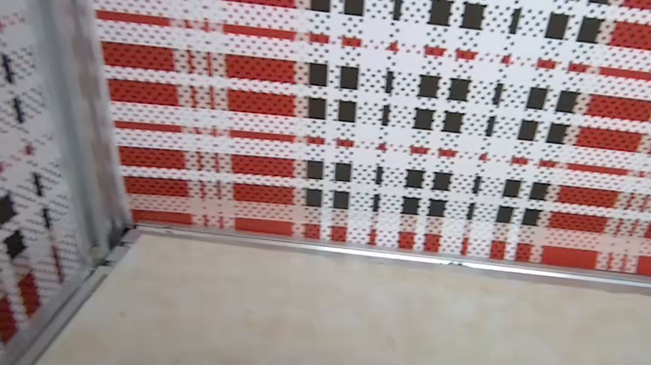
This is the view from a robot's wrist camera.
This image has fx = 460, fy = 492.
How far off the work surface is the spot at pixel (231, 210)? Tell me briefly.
Its height is 2.4 centimeters.
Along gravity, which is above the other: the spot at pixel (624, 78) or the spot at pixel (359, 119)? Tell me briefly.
It's the spot at pixel (624, 78).
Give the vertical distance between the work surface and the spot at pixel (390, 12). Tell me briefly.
Its height is 24.2 centimeters.
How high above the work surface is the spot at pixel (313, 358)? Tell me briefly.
It's 0.0 centimeters up.
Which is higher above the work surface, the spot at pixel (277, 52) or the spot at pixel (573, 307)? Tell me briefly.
It's the spot at pixel (277, 52).
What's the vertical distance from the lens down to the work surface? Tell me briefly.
It's 29.8 centimeters up.
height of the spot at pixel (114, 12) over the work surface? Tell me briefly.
Its height is 22.3 centimeters.
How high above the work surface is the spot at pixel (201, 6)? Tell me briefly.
It's 23.4 centimeters up.
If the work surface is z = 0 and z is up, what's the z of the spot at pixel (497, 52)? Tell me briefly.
It's 21.4 centimeters up.
